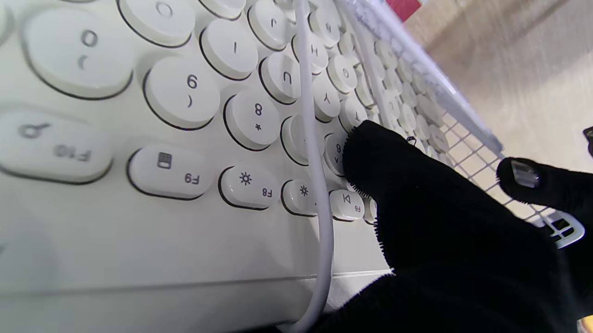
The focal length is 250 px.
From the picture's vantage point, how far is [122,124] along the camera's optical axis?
5.7cm

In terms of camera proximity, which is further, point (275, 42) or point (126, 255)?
point (275, 42)

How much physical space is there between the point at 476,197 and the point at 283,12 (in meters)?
0.087

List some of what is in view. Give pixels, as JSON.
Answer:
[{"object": "white cable", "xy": [315, 185]}]

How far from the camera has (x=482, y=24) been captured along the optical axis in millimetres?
191

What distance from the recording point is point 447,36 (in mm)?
191

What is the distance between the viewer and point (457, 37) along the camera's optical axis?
0.637 ft

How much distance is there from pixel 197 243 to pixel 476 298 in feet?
0.200

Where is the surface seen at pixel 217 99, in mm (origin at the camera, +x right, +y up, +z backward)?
(-20, 20, -72)

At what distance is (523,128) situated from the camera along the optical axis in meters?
0.322

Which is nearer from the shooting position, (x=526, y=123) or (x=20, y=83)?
(x=20, y=83)

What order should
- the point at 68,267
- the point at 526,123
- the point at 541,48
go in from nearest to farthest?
the point at 68,267 < the point at 541,48 < the point at 526,123

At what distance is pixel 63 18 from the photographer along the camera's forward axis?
5.1 cm

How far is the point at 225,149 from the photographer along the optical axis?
0.239 ft

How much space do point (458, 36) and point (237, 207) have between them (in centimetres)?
22.2

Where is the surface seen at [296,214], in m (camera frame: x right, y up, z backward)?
(0.003, -0.015, -0.083)

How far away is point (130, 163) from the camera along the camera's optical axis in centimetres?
5.5

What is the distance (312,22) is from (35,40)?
87 millimetres
